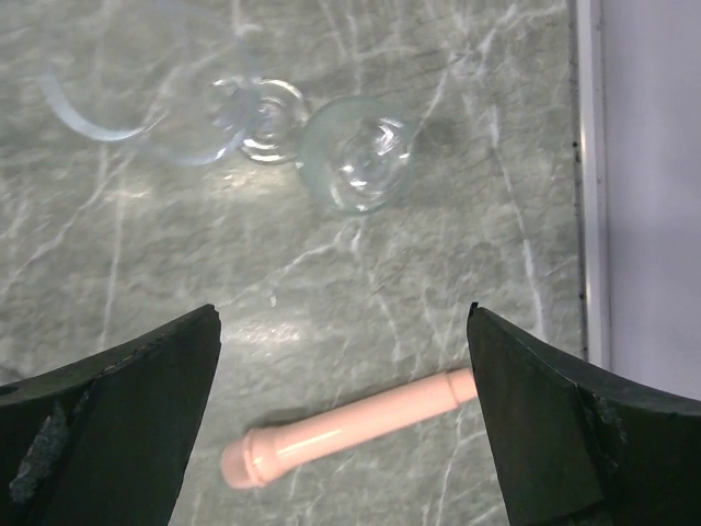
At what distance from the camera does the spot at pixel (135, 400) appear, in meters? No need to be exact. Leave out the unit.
0.09
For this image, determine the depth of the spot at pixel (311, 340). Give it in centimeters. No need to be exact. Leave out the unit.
39
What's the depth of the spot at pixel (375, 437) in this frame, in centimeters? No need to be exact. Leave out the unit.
40
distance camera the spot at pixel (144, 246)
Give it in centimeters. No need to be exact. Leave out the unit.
39
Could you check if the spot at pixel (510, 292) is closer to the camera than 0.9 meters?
Yep.
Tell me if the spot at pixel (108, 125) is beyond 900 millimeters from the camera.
Nope.
